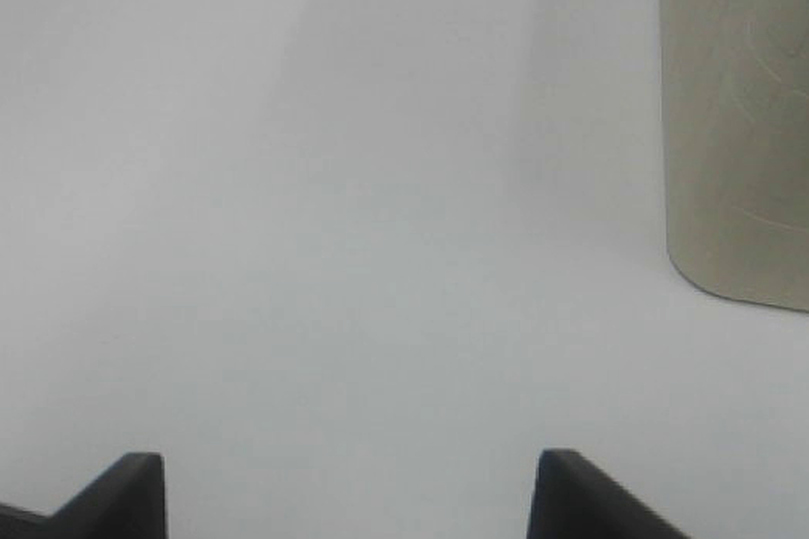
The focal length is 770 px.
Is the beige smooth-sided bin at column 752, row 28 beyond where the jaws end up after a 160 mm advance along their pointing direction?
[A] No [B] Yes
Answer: B
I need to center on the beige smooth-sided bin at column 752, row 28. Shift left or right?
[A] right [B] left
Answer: A
